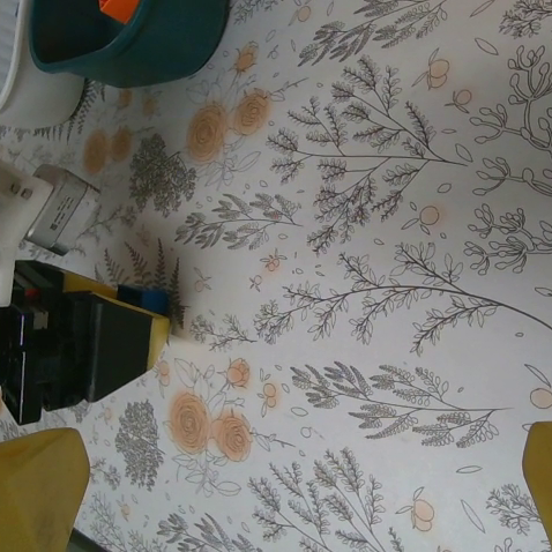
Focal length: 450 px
The horizontal and vertical correction to target the teal container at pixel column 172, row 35 is 77 mm left and 89 mm up.
